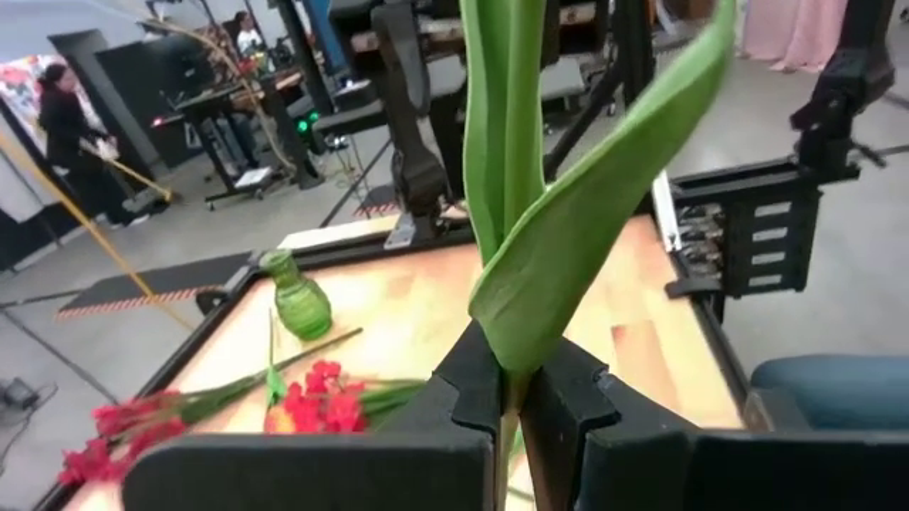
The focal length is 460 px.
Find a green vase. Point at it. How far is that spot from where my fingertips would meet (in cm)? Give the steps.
Where the fingertips would meet: pixel (501, 340), depth ≈ 11.0 cm
Green vase: pixel (301, 300), depth ≈ 64.3 cm
Forward = object depth - fingertip depth = 64.3 - 11.0 = 53.3 cm
Right of the fingertips ≈ -22.9 cm
Down from the fingertips ≈ 3.7 cm
Straight-line distance = √(forward² + right² + down²) = √(53.3² + (-22.9)² + 3.7²) = 58.1 cm
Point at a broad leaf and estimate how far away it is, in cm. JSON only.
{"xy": [544, 267], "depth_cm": 7.7}
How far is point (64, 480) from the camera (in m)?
0.525
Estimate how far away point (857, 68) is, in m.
0.569
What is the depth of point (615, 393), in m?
0.066
